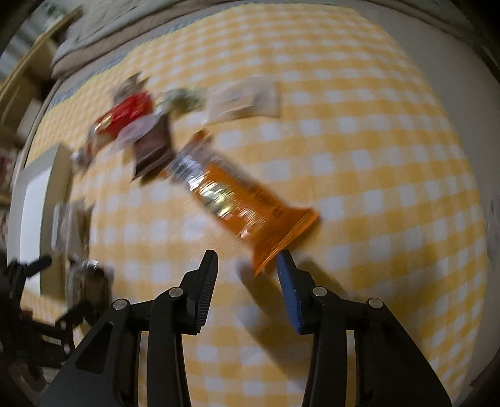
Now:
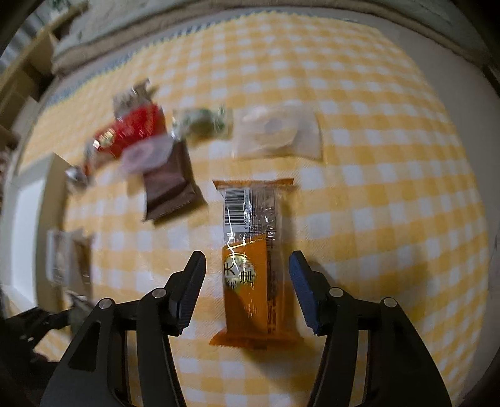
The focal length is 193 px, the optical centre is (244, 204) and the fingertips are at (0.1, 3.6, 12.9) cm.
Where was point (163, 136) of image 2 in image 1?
[150, 114]
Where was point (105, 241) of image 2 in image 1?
[102, 206]
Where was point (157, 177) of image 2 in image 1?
[144, 144]
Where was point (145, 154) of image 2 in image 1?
[136, 129]
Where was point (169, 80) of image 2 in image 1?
[157, 71]
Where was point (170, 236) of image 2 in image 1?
[153, 192]
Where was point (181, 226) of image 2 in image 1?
[163, 182]
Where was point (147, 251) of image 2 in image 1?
[135, 208]
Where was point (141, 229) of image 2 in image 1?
[131, 190]
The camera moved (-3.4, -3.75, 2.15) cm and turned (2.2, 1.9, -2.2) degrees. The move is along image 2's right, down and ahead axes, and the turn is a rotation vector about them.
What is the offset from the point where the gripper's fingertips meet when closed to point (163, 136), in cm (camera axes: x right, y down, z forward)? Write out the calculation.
In image 1: (150, 114)
Lens distortion: too large to triangulate
Estimated depth ≈ 17.1 cm
Right of the camera ≈ -8.1 cm
Down from the camera ≈ -6.8 cm
From the fingertips = (right, down, depth) - fingertips = (-8.1, -6.8, 17.1) - (0.1, 3.6, 12.9) = (-8.2, -10.4, 4.2) cm
Between the fingers? no
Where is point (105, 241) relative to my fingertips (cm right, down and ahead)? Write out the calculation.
In image 1: (102, 206)
Lens distortion: too large to triangulate
Estimated depth ≈ 16.8 cm
Right of the camera ≈ -15.3 cm
Down from the camera ≈ 4.0 cm
From the fingertips = (right, down, depth) - fingertips = (-15.3, 4.0, 16.8) - (0.1, 3.6, 12.9) = (-15.4, 0.4, 3.9) cm
Between the fingers? no
